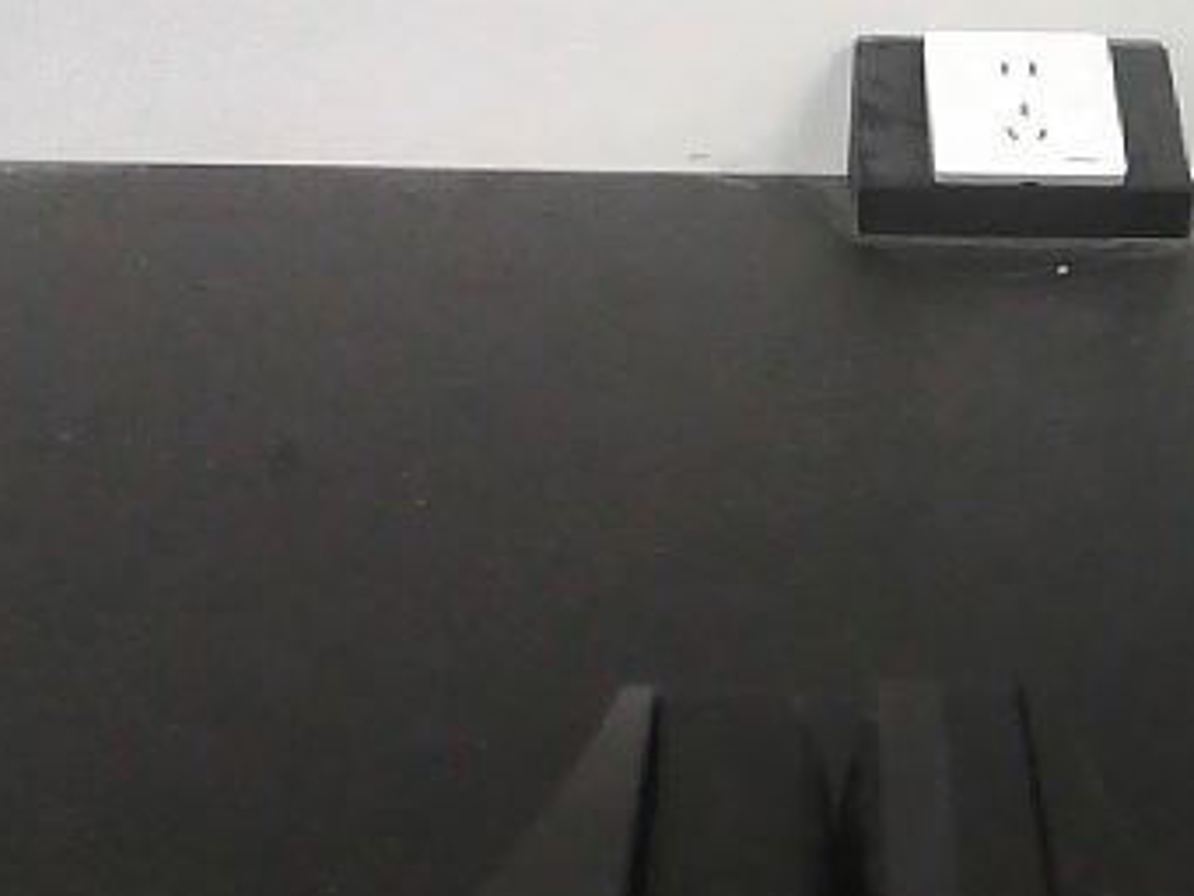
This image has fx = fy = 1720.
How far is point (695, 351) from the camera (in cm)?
62.9
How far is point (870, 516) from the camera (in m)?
0.518
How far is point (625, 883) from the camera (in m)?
0.095
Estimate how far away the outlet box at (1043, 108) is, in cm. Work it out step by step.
Physical span ≈ 8.4 cm
Edge pixels: (929, 108), (1118, 108)
Apparent span = 1118 - 929 = 189 px
Depth = focal length × physical span / apparent span = 1720 × 8.4 / 189 = 76.4 cm
